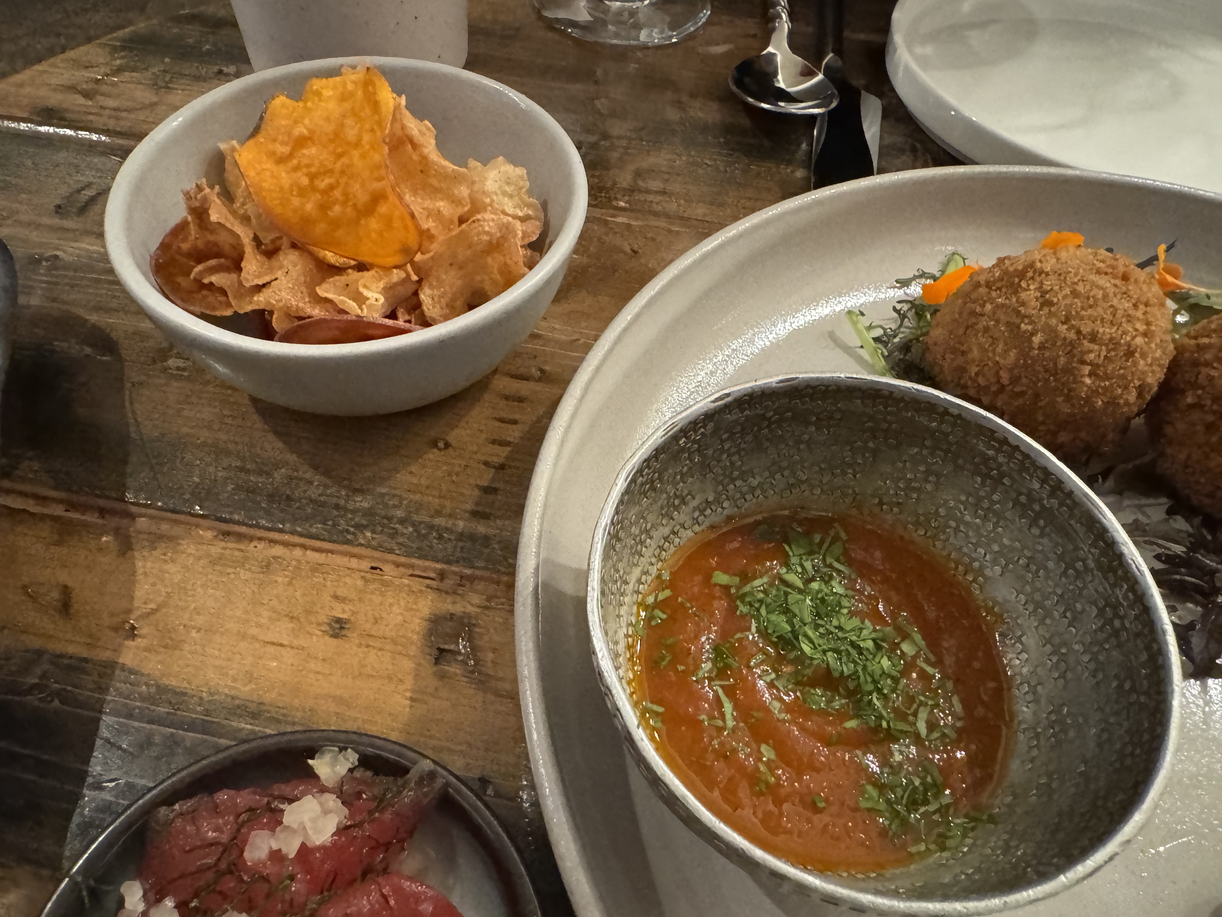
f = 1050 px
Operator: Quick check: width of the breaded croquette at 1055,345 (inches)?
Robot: My estimate is 2.0 in.
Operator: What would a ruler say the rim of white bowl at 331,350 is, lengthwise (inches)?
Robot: Somewhere around 4.5 in.
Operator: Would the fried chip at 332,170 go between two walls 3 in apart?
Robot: yes
